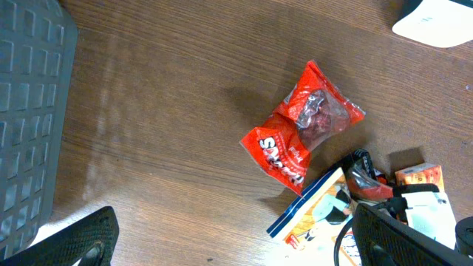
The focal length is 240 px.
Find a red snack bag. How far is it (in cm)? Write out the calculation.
Position in the image: (315, 113)
Endpoints: (267, 172), (337, 90)
Size in the image = sqrt((337 - 267)^2 + (172 - 90)^2) = 108 px
True size ≈ 14.0 cm
Distance from the camera = focal length * true size / size in the image = 240 * 14.0 / 108 = 31.1 cm
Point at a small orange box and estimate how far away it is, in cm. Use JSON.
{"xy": [423, 174], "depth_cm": 32.8}
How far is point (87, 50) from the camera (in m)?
0.324
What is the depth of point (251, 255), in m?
0.374
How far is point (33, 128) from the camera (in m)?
0.266
